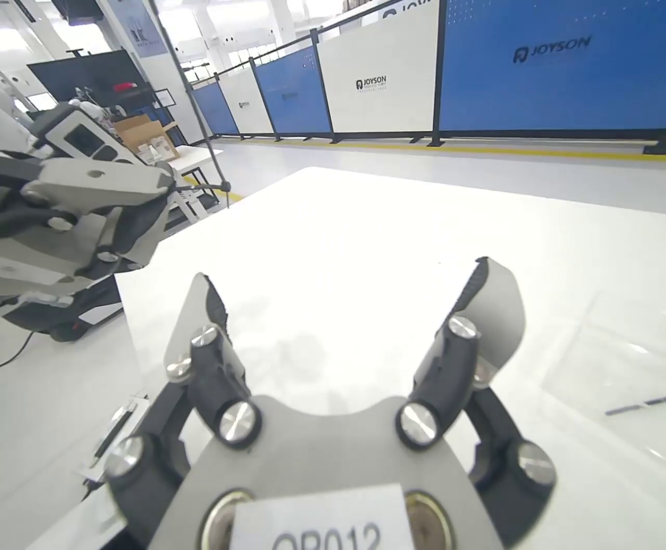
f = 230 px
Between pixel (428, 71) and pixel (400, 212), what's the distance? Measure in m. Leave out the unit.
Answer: 2.41
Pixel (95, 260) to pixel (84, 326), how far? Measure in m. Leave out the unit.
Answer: 2.05
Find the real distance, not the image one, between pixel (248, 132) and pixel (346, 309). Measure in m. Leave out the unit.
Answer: 4.83
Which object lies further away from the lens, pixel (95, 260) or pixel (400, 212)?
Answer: pixel (400, 212)
